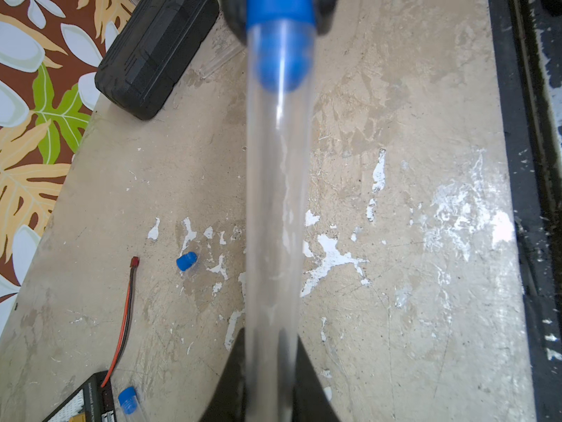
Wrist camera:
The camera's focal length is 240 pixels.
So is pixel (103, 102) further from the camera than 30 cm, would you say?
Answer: Yes.
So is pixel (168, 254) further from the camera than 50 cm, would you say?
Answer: No.
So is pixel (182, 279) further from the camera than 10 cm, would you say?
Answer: Yes.
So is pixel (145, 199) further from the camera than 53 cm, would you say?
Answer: No.
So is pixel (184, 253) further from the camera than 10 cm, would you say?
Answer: Yes.
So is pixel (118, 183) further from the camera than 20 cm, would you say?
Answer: Yes.
